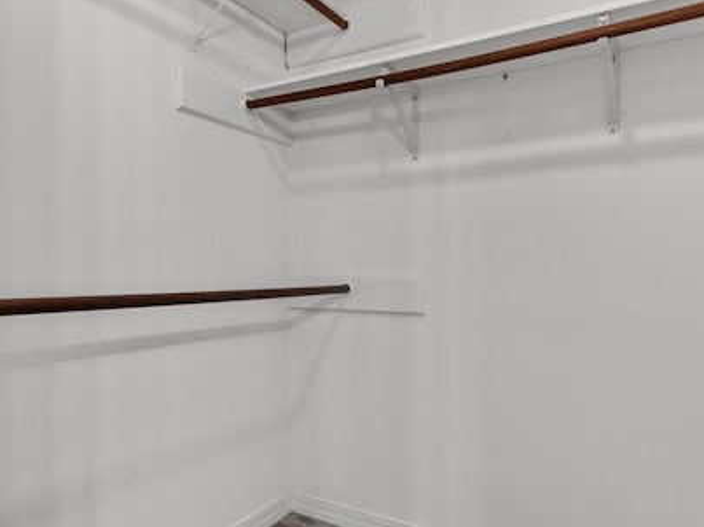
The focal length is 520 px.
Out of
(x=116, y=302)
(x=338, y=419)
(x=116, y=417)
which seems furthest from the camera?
(x=338, y=419)

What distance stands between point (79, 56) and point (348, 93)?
894 mm

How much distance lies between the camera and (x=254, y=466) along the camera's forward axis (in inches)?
79.6

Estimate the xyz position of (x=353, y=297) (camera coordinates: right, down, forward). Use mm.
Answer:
(5, 141, 2092)

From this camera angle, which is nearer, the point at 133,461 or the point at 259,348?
the point at 133,461

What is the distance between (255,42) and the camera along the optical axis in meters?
2.15

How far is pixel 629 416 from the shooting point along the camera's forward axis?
1617 millimetres

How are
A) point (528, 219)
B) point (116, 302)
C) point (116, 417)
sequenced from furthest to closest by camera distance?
point (528, 219) → point (116, 417) → point (116, 302)

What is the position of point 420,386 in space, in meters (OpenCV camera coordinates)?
(0.25, 0.47, 1.95)

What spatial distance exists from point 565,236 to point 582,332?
1.03 ft

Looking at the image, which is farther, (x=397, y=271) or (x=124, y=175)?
(x=397, y=271)

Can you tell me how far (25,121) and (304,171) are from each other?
1.13 meters

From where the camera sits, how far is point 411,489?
6.41ft

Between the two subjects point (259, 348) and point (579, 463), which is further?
point (259, 348)

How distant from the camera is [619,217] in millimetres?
1661

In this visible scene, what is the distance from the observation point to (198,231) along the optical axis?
182 cm

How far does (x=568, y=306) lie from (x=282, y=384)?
46.2 inches

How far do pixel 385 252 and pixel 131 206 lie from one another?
0.94m

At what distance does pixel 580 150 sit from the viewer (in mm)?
1725

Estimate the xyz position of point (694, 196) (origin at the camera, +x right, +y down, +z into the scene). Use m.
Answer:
(0.98, -0.19, 1.57)

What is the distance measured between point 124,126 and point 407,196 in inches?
39.4

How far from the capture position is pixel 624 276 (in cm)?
164

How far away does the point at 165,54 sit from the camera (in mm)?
1718
